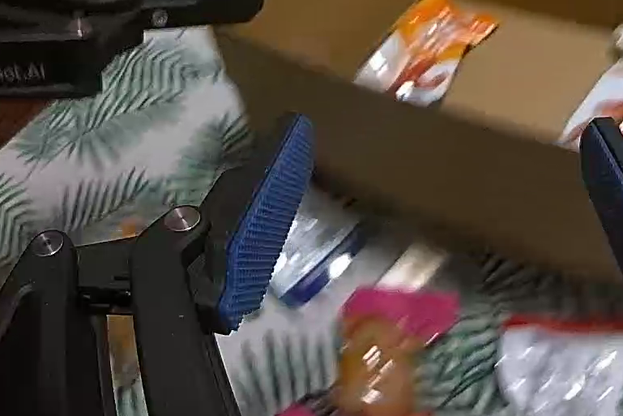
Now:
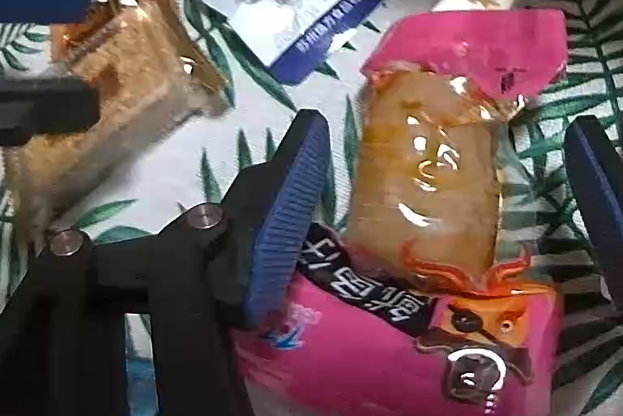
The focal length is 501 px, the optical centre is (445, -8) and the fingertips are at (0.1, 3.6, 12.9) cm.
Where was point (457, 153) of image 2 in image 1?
[393, 363]
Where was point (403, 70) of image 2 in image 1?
[364, 320]
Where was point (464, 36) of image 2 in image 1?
[397, 301]
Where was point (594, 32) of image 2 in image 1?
[488, 286]
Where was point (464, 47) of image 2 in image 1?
[397, 307]
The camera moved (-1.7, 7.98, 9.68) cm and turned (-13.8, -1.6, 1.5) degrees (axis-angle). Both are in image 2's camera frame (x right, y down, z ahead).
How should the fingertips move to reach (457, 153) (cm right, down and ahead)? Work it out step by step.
In image 1: (393, 363)
Lens distortion: too large to triangulate
Estimated depth ≈ 11.2 cm
Right of the camera = (x - centre x) · depth / focal length = (457 - 445) · 11.2 / 501 = 0.3 cm
Down from the camera = (y - centre y) · depth / focal length = (153 - (-8)) · 11.2 / 501 = 3.6 cm
Offset = (right, down, depth) - fingertips = (0.3, 3.6, 11.2) - (0.1, 3.6, 12.9) = (0.2, 0.0, -1.7) cm
Between the fingers? yes
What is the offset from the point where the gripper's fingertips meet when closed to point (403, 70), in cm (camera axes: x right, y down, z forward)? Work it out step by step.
In image 1: (364, 320)
Lens distortion: too large to triangulate
Estimated depth ≈ 12.7 cm
Right of the camera = (x - centre x) · depth / focal length = (403 - 445) · 12.7 / 501 = -1.1 cm
Down from the camera = (y - centre y) · depth / focal length = (70 - (-8)) · 12.7 / 501 = 2.0 cm
Offset = (right, down, depth) - fingertips = (-1.1, 2.0, 12.7) - (0.1, 3.6, 12.9) = (-1.2, -1.6, -0.2) cm
Between the fingers? maybe
